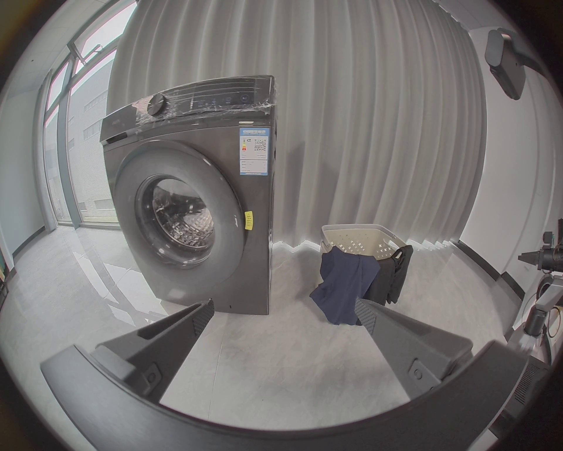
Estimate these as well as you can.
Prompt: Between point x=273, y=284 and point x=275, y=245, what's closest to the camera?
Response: Point x=273, y=284.

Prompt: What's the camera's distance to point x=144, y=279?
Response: 718 mm.

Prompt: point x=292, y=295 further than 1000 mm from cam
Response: No.

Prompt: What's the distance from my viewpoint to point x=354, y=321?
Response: 547 mm.

